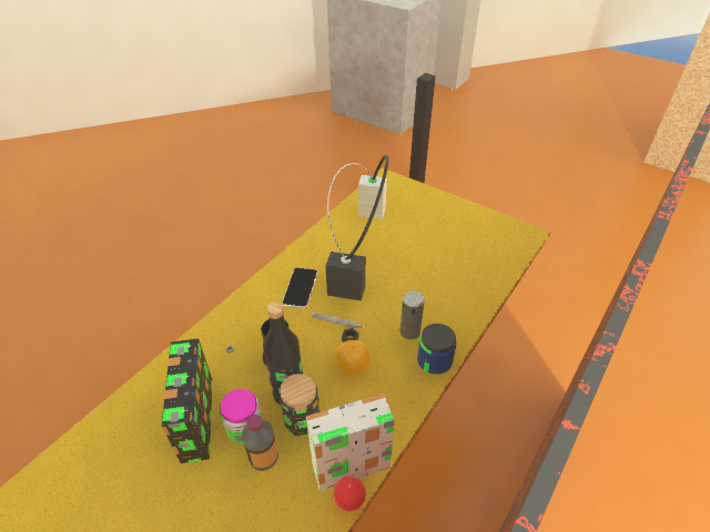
Operator: Is the camera more than 2 metres away from the phone at (300,288)?
Robot: No.
Operator: Can you see whether the spot at pixel (171,345) or the spot at pixel (373,283) is farther from the camera?
Robot: spot at pixel (373,283)
Operator: What depth does the camera see the jar at (237,412) at? Report lengths in meters. No need to be exact.
Robot: 1.1
Operator: What is the depth value of the box at (188,401)? Report lengths in meters. No need to be exact.
Robot: 1.0
Operator: Which one is less deep in the scene, the spot at pixel (198,367) or the spot at pixel (315,213)?
Robot: spot at pixel (198,367)
Operator: Which is closer to where the photo was taken from, the spot at pixel (606,437) or the spot at pixel (425,78)?
Robot: spot at pixel (606,437)
